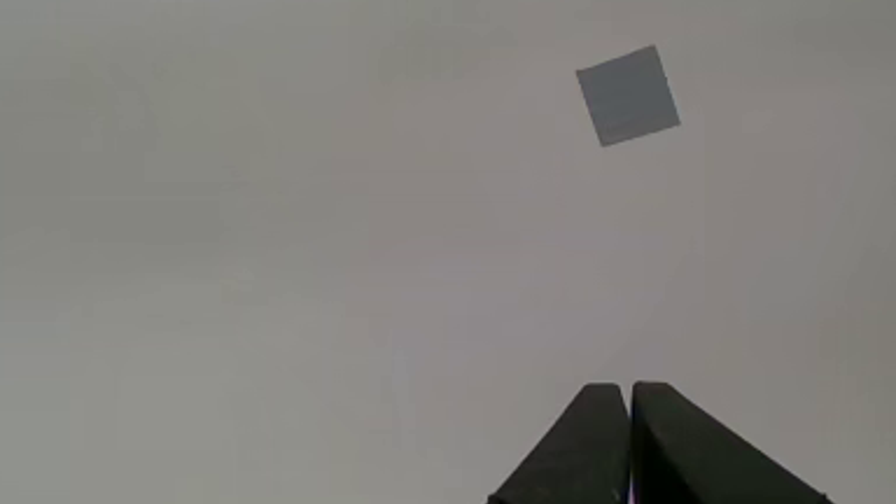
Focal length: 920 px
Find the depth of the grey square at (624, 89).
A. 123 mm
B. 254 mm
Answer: B
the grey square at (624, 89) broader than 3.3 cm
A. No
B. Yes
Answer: A
